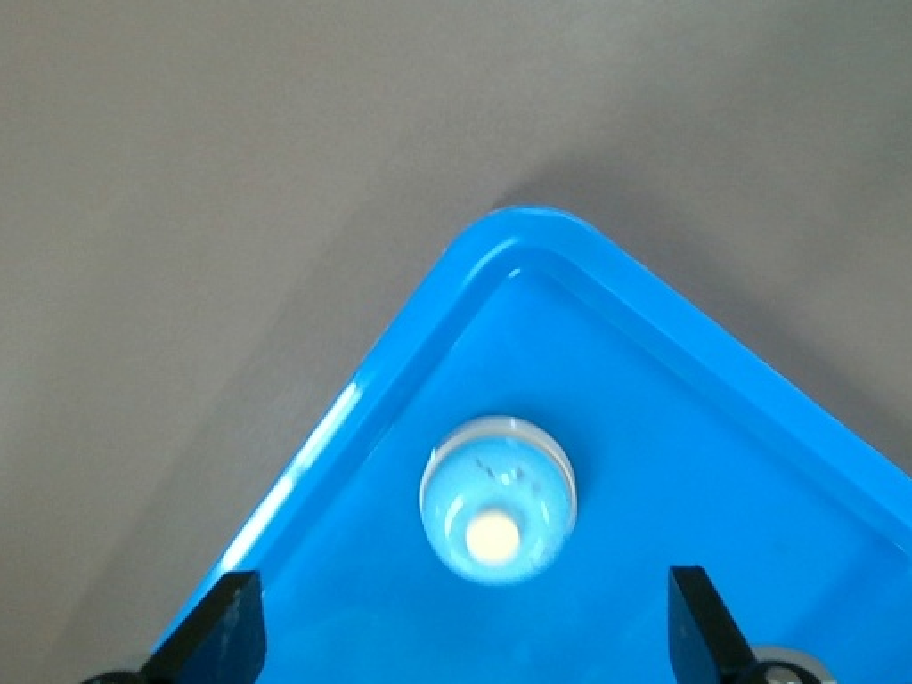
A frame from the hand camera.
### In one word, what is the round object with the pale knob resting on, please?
Tray

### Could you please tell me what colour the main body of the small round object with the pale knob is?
It is light blue.

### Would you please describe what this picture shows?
A light blue, round, bell-like object with a pale knob sits in a bright blue tray on a grey surface, with two black gripper fingers at the bottom edge.

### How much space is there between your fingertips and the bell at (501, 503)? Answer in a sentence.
The bell at (501, 503) sits 0.086 m from the gripper's fingertips.

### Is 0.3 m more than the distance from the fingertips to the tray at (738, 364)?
Yes

